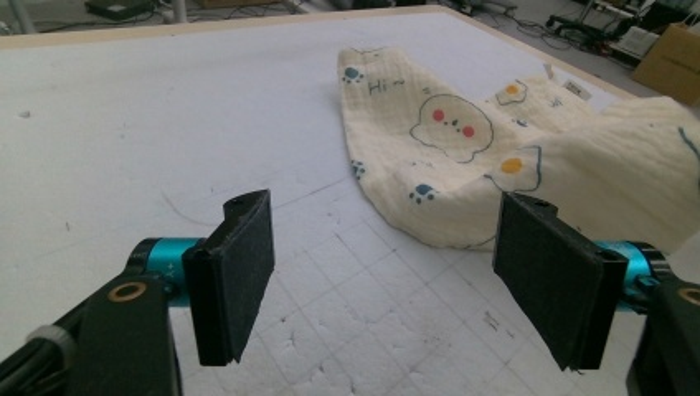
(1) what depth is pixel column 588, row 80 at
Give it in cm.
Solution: 44.6 cm
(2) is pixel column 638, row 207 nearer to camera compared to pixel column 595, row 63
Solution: yes
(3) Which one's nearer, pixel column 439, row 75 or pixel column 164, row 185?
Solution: pixel column 164, row 185
